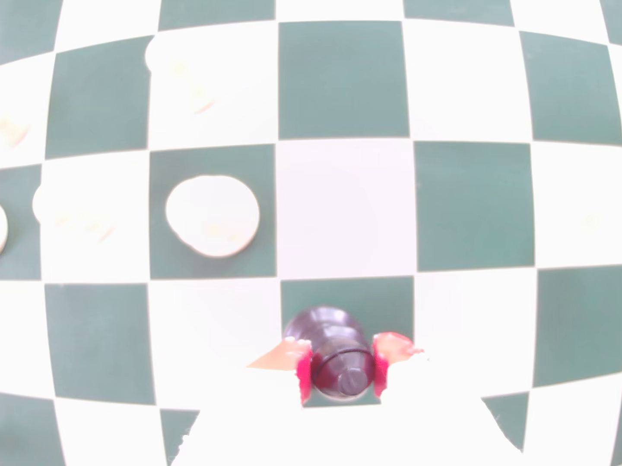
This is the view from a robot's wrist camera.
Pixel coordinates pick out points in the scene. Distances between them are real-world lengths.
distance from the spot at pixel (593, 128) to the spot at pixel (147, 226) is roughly 0.139 metres
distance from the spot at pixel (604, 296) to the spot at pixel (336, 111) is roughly 0.100 metres
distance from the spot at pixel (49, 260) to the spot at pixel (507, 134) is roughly 0.141 metres
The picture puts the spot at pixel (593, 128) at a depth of 0.145 metres.
